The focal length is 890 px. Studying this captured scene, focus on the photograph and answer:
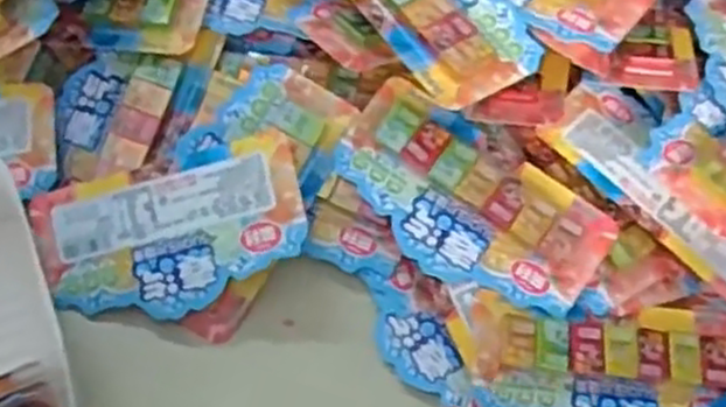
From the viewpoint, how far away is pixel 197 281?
0.453m

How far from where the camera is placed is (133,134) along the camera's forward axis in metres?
0.482

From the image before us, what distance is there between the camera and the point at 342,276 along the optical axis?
0.477m

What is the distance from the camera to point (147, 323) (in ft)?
1.501

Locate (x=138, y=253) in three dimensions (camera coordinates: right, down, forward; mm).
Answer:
(-117, 26, 459)

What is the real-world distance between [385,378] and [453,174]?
0.112 metres

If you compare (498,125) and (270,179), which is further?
(498,125)

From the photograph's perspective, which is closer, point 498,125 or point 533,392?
point 533,392

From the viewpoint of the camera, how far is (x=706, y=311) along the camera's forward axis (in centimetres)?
47.4

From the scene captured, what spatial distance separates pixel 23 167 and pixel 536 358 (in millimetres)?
290

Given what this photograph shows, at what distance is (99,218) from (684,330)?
1.012 ft

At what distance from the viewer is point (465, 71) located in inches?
17.32

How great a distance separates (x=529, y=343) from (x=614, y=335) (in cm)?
4.5

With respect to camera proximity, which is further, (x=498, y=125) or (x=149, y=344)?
(x=498, y=125)

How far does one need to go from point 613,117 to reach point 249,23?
0.686 feet

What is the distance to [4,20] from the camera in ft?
1.469

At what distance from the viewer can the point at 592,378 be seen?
0.449 meters

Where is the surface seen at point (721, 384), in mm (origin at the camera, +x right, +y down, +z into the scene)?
(180, 91, 450)

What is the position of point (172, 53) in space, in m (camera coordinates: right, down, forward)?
(-0.103, -0.081, 0.477)

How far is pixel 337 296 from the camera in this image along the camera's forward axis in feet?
1.554

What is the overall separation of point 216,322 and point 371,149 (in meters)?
0.123
